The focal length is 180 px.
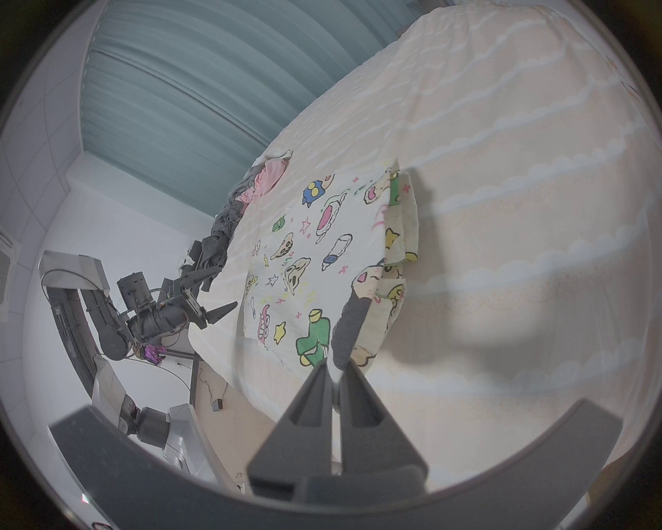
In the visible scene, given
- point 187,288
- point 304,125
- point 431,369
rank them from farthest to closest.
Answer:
point 304,125 → point 187,288 → point 431,369

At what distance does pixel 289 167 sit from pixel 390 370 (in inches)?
23.97

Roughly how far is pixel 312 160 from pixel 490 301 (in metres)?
0.461

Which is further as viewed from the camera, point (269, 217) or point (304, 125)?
point (304, 125)

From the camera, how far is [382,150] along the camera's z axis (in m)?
0.233

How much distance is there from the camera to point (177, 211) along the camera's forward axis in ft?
6.439

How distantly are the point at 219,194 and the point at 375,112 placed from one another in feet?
7.717

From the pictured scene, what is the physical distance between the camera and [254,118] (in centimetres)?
116.9

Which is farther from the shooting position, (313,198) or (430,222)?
(313,198)

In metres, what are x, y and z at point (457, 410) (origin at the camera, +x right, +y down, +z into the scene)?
(0.089, 0.101, 0.086)

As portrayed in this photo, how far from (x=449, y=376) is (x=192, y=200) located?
2960 mm

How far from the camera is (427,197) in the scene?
0.165m

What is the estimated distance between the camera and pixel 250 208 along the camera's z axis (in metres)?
0.703

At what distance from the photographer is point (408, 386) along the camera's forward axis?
117 mm

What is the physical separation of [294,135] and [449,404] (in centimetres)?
98.9

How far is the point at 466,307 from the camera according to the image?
0.111 m

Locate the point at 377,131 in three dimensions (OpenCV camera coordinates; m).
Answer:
(0.083, -0.236, 0.265)

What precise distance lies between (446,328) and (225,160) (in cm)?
218.2

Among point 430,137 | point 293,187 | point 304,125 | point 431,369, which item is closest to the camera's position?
point 431,369

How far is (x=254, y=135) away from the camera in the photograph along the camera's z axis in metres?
1.317

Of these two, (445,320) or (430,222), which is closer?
(445,320)

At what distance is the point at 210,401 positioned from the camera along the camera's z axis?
1357mm

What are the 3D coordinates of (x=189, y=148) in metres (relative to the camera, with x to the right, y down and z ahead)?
(-1.454, -1.208, 1.335)
